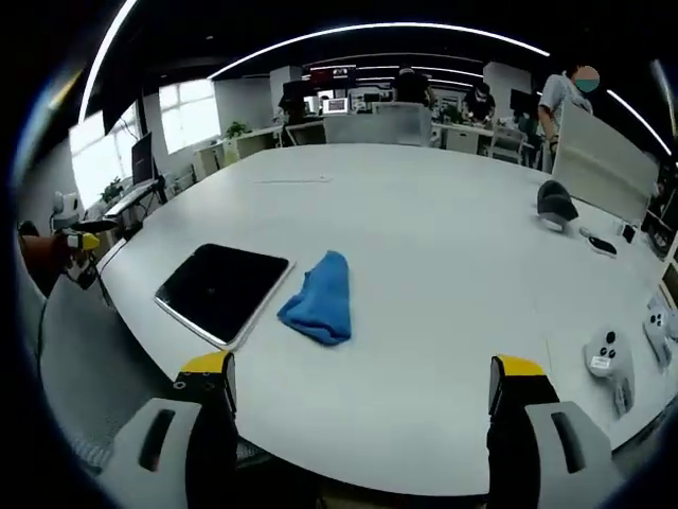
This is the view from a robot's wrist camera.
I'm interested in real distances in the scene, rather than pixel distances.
Euclidean pixel (x=501, y=341)–pixel (x=416, y=340):
100 millimetres.
pixel (x=416, y=340) distance to camera:
210 millimetres.
true distance pixel (x=201, y=135) to pixel (x=489, y=320):
5381 millimetres.
pixel (x=501, y=341) depth value:
192 millimetres.
pixel (x=489, y=320) depth estimate:
216 millimetres.
depth at pixel (x=329, y=187):
568 millimetres.
pixel (x=201, y=135) depth (from camera):
3438 millimetres.
pixel (x=296, y=115) to pixel (x=363, y=280) straight line:
2953 millimetres.
